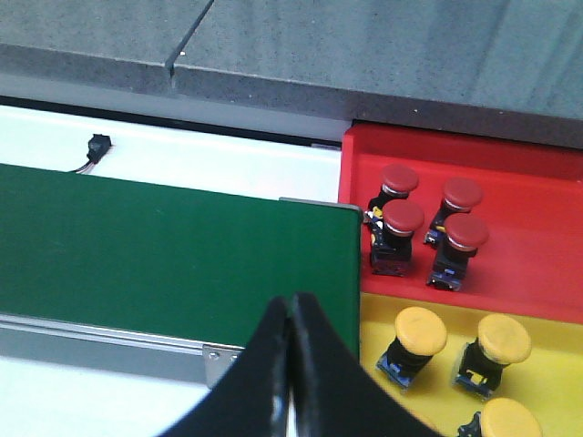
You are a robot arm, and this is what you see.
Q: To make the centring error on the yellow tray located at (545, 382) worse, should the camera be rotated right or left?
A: left
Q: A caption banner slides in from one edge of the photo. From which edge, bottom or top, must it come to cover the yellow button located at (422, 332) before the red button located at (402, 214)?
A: bottom
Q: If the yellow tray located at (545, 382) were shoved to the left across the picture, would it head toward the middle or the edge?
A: the middle
